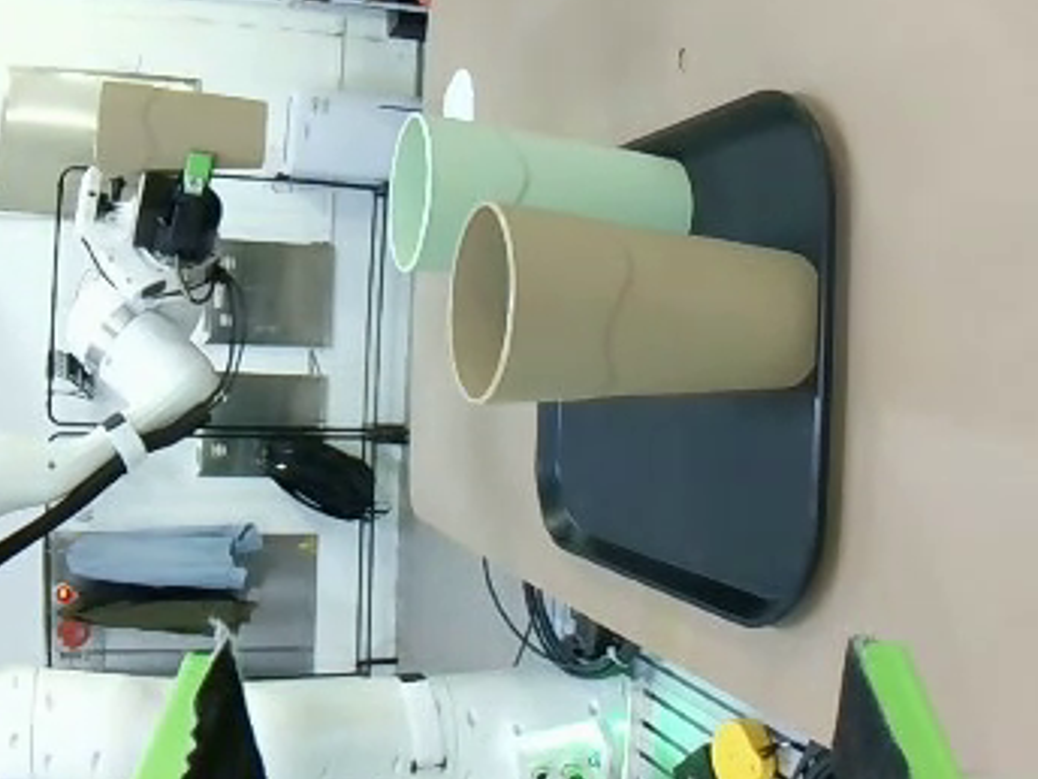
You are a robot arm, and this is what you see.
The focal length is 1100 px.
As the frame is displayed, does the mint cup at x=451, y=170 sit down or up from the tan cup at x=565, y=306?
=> up
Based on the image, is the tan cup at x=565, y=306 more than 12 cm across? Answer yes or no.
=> no
